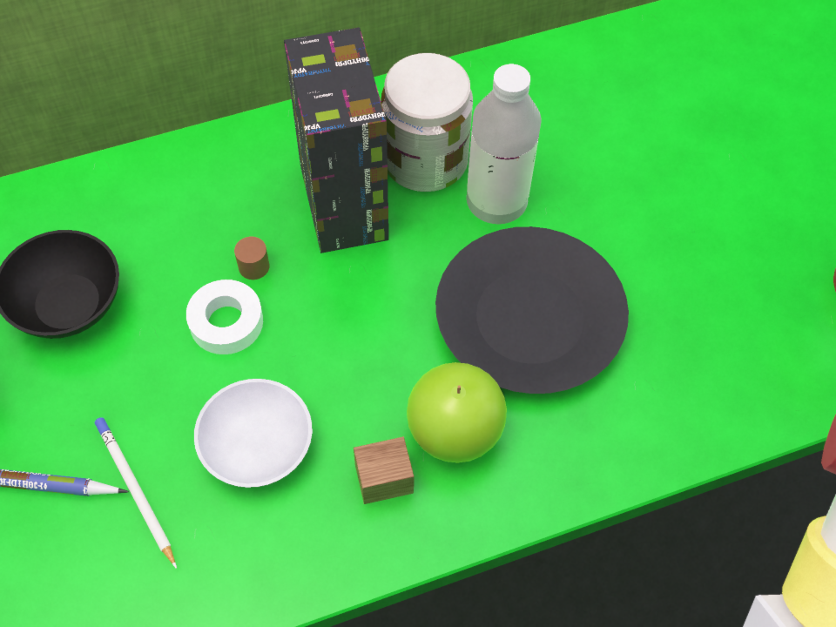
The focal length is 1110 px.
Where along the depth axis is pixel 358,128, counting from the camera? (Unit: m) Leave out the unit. 0.879
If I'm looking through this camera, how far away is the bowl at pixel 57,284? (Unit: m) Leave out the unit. 0.997
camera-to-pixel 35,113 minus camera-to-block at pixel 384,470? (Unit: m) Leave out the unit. 0.395
